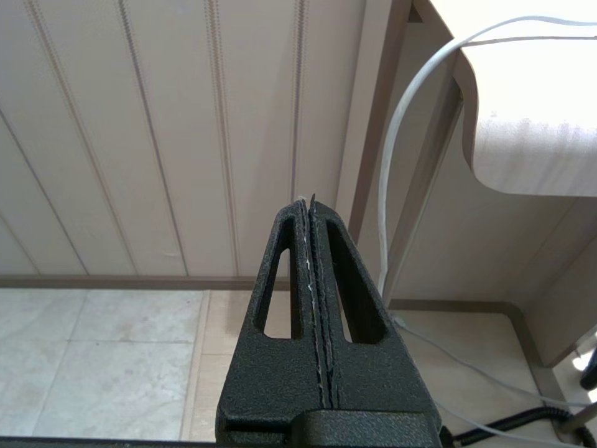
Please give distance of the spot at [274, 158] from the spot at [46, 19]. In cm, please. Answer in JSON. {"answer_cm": 38.7}
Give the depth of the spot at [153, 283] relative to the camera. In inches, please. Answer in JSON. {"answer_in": 36.8}
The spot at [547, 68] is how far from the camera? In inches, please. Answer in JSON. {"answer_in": 10.0}
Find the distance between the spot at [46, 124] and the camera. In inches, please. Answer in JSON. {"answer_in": 25.1}
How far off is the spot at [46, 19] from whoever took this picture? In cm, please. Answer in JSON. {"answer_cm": 52.8}
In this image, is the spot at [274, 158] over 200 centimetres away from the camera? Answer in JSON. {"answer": false}
